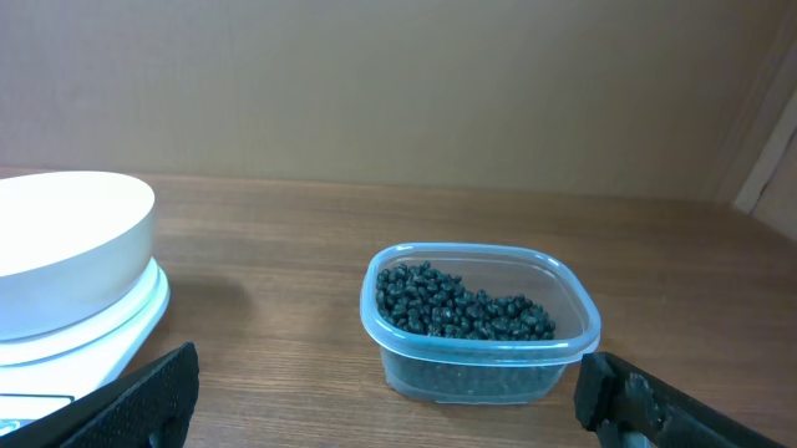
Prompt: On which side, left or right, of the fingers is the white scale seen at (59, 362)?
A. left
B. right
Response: A

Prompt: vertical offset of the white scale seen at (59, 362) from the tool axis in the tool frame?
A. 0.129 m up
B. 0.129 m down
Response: B

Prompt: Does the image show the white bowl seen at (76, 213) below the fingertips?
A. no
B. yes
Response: A

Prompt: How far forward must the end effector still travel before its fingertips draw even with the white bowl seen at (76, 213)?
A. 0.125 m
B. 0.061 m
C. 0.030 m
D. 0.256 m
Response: D

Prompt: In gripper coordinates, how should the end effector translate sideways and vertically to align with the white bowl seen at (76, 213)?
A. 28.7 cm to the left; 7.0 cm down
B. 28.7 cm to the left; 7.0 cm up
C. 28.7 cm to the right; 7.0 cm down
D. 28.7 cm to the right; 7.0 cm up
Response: A

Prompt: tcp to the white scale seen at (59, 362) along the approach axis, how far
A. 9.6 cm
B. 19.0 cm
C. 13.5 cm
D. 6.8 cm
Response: C

